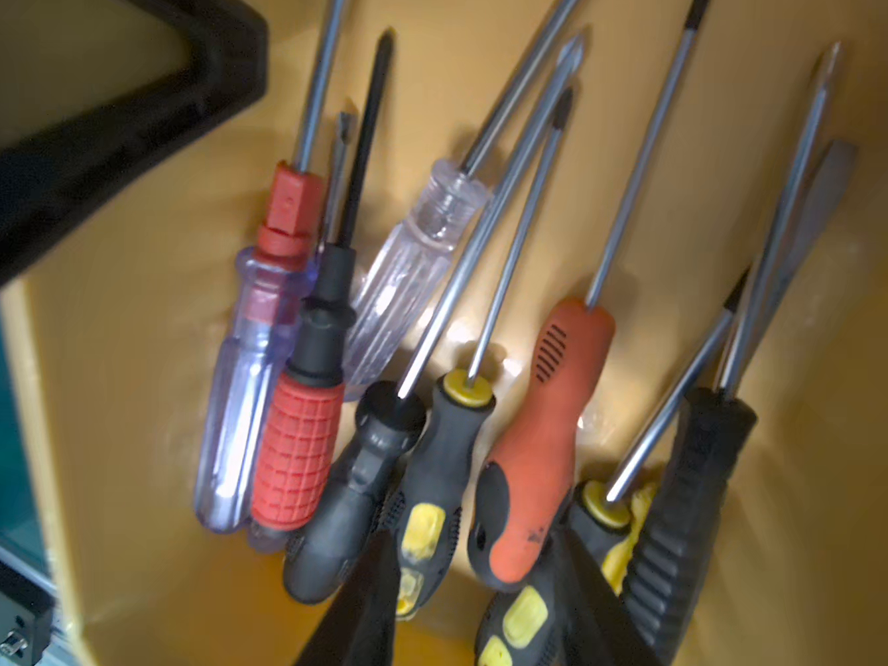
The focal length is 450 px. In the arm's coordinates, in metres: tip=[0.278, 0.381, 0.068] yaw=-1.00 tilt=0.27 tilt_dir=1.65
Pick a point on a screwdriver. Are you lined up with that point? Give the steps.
Screwdriver: at (325, 549)
Spot straight below the gripper: (491, 477)
Gap right in the picture ~ -0.048 m
Gap up in the picture ~ -0.027 m
Picture right, in the arm's axes = (cos(yaw), sin(yaw)) = (cos(-1.00), sin(-1.00)) = (0.540, -0.841)
Picture up, in the arm's axes = (-sin(yaw), cos(yaw)) = (0.841, 0.540)
Move = gap right * picture right + gap up * picture up = -0.048 * (0.540, -0.841) + (-0.027) * (0.841, 0.540) = (-0.049, 0.026) m
New position = tip + move = (0.278, 0.381) + (-0.049, 0.026) = (0.229, 0.407) m
Length of the move = sqrt((-0.049)**2 + 0.026**2) = 0.055 m
Lined up (within 0.02 m)? 0.055 >= 0.02, so no
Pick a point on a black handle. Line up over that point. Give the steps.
Black handle: at (670, 560)
Spot straight below the gripper: (491, 477)
Gap right in the picture ~ 0.047 m
Gap up in the picture ~ -0.012 m
Picture right, in the arm's axes = (cos(yaw), sin(yaw)) = (cos(-1.00), sin(-1.00)) = (0.540, -0.841)
Picture up, in the arm's axes = (-sin(yaw), cos(yaw)) = (0.841, 0.540)
Move = gap right * picture right + gap up * picture up = 0.047 * (0.540, -0.841) + (-0.012) * (0.841, 0.540) = (0.015, -0.046) m
New position = tip + move = (0.278, 0.381) + (0.015, -0.046) = (0.293, 0.335) m
Length of the move = sqrt(0.015**2 + (-0.046)**2) = 0.048 m
Already lined up (within 0.02 m)? 0.048 >= 0.02, so no
